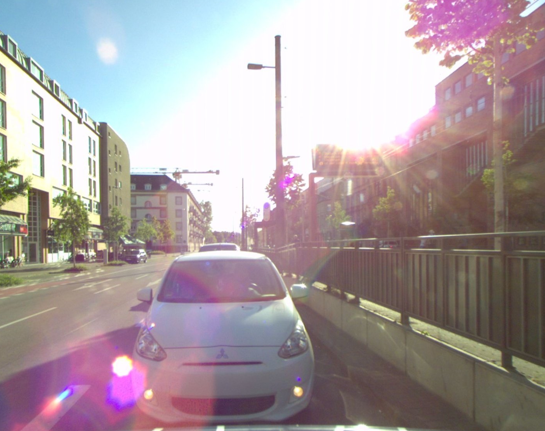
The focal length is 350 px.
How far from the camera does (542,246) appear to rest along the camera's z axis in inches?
1320

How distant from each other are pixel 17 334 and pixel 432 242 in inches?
846

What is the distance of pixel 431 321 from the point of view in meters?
3.56

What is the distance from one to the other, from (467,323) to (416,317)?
30.6 inches

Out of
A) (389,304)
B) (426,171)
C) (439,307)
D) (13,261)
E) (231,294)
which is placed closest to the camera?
(439,307)

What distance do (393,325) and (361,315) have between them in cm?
79

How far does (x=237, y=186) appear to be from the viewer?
146 ft

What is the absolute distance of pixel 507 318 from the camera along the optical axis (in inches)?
104

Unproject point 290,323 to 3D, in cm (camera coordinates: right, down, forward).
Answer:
(15, 106, 343)

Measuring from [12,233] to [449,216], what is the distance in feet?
140

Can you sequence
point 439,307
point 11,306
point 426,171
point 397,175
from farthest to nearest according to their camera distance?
point 397,175, point 426,171, point 11,306, point 439,307

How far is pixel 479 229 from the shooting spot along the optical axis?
137 feet

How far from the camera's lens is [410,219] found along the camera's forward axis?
5220 cm

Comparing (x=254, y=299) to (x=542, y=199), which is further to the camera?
(x=542, y=199)

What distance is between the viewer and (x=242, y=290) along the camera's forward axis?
4.49m

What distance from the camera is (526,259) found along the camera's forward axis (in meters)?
2.59

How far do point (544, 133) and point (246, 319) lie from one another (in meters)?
42.2

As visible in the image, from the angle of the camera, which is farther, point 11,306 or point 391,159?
point 391,159

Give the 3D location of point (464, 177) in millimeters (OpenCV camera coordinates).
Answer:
(21899, -4182, 45929)

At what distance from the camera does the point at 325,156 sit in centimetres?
891

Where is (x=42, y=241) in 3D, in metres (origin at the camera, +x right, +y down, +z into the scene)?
(-23.19, 2.57, 32.26)

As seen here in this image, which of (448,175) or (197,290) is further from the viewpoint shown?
(448,175)

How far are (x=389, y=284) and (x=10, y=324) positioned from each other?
27.0ft
